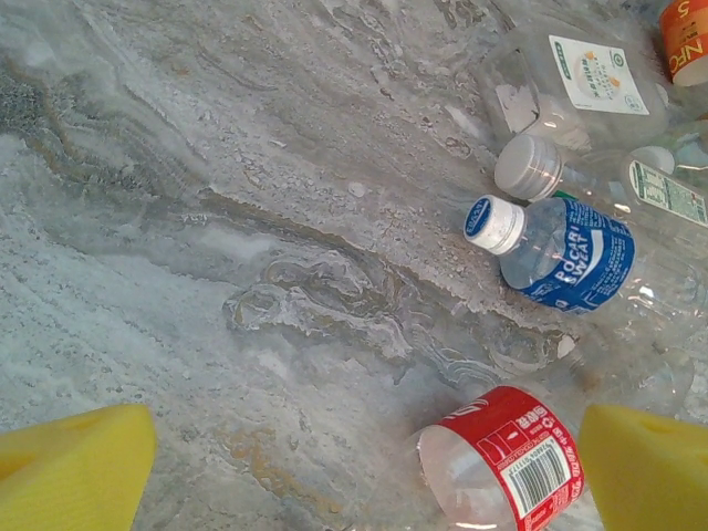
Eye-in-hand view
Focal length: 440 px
shift to point the fingers at the red bottle located at (x=503, y=466):
0.058 meters right and 0.080 meters down
forward reach from fingertips to the red bottle located at (x=503, y=466):
0.057 meters
